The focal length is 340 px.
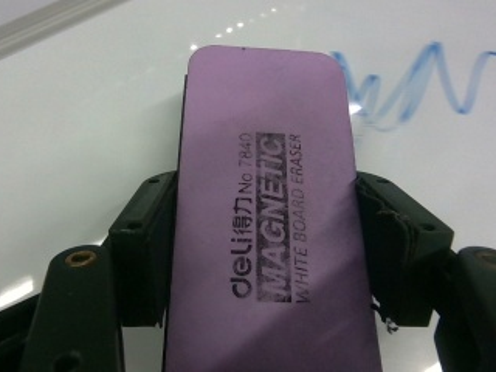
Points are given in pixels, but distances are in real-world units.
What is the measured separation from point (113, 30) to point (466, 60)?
15.7 cm

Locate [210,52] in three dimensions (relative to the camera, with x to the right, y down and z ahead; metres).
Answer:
(-0.011, -0.040, 0.099)

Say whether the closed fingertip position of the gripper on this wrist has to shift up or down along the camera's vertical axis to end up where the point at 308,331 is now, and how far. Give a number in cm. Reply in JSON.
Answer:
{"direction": "down", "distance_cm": 2.5}

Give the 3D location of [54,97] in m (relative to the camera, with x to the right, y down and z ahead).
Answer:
(-0.083, -0.038, 0.140)

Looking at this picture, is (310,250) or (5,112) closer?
(310,250)

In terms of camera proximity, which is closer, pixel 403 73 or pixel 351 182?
pixel 351 182

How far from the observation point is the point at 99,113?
13.7 cm

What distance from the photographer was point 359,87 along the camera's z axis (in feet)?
0.467

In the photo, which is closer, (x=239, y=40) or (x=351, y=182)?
(x=351, y=182)

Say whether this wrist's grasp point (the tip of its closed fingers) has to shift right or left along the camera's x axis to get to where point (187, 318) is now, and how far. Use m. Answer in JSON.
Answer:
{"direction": "left", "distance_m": 0.018}

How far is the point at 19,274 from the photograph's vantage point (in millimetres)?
114

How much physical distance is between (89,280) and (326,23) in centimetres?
14.7

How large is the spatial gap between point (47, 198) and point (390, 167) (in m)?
0.131

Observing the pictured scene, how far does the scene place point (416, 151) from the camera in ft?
0.434

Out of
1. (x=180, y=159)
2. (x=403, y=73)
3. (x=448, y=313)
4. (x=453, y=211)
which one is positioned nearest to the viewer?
(x=448, y=313)

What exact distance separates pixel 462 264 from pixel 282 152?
47mm

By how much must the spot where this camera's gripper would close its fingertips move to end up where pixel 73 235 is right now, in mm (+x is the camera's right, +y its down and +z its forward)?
(-68, 10, 6)

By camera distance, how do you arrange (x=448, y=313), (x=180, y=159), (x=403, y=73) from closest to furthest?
(x=448, y=313) < (x=180, y=159) < (x=403, y=73)

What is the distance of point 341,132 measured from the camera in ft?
0.308

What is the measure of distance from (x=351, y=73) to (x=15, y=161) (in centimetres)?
14.3

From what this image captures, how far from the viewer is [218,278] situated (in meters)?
0.078

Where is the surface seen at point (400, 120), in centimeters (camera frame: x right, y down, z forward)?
(6.1, -2.6, 13.7)

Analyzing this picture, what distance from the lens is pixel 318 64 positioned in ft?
0.330

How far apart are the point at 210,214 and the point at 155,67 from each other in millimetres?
92

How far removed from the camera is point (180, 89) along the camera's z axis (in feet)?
0.465

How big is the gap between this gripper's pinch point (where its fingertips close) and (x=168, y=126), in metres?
0.053

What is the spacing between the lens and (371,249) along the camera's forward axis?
8.1 centimetres
